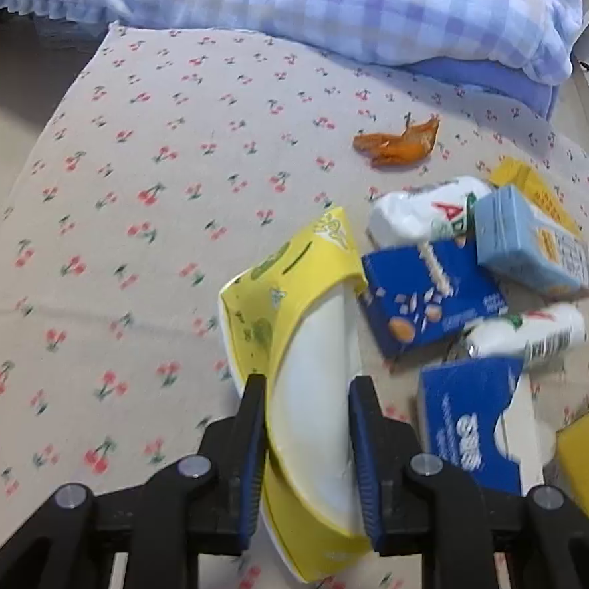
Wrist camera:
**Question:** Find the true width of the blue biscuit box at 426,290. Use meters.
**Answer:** about 0.058 m

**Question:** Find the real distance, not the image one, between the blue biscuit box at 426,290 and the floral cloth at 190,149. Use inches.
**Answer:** about 7.2 in

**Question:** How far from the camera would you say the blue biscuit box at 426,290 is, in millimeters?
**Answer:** about 231 mm

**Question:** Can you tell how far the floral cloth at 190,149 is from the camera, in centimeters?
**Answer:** about 26.4 cm

